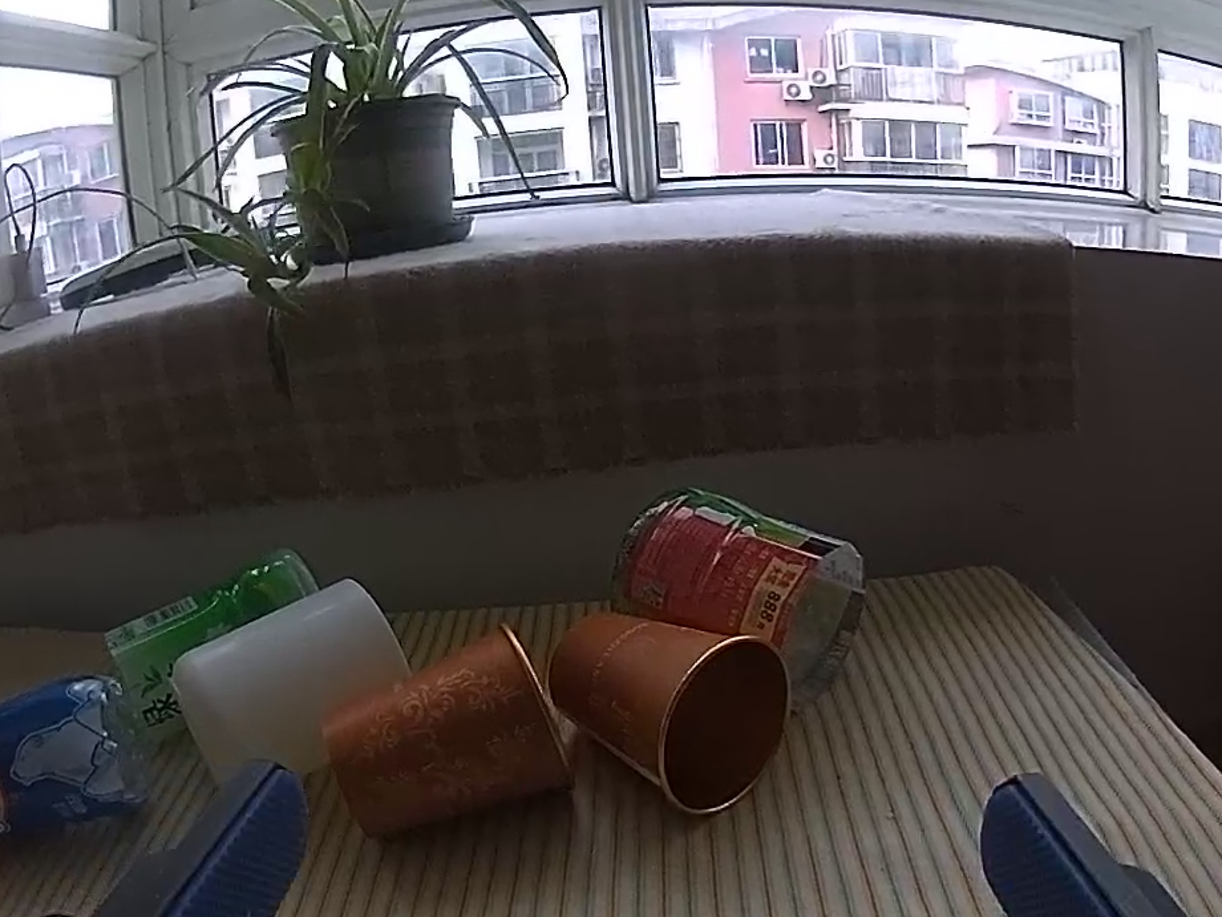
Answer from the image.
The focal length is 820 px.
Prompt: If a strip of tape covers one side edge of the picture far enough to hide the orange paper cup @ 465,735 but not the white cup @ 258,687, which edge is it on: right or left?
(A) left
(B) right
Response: (B) right

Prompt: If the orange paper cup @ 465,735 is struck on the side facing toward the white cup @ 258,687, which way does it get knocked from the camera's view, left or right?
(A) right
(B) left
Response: (A) right

